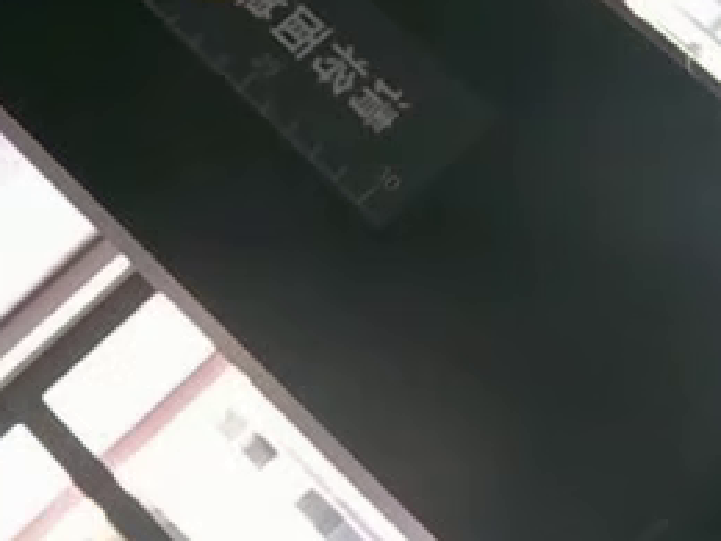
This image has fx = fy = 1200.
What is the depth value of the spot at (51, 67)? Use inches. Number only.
13.0

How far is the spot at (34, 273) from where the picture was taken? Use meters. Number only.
2.636

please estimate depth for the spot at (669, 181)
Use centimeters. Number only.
32.5

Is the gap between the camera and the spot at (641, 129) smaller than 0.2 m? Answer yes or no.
No.

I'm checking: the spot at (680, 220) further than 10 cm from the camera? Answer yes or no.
Yes.

